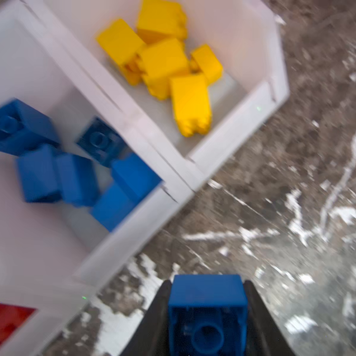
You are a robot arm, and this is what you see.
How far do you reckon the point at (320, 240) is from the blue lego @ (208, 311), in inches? About 6.3 inches.
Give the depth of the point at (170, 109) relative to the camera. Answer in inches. About 8.5 inches.
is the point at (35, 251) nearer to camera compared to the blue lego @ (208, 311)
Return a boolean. False
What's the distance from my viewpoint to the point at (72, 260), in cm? About 18.4 centimetres.
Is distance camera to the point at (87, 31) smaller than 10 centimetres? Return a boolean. False
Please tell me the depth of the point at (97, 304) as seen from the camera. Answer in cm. About 20.5 centimetres.
